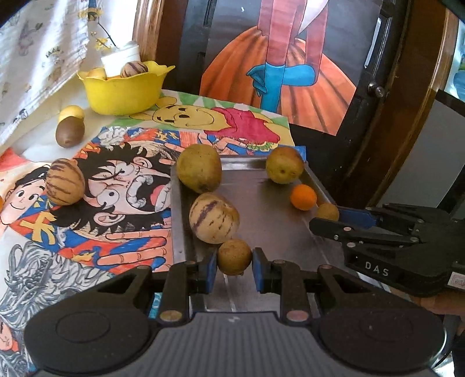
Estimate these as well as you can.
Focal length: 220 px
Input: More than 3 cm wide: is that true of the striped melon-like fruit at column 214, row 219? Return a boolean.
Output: true
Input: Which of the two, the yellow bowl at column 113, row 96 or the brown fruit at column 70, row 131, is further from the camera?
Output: the yellow bowl
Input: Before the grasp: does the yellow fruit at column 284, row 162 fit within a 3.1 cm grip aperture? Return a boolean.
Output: false
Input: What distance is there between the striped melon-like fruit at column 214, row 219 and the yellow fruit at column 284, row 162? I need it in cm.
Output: about 13.3 cm
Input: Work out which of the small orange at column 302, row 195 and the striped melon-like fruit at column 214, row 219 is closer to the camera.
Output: the striped melon-like fruit
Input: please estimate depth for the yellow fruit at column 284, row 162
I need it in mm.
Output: about 266 mm
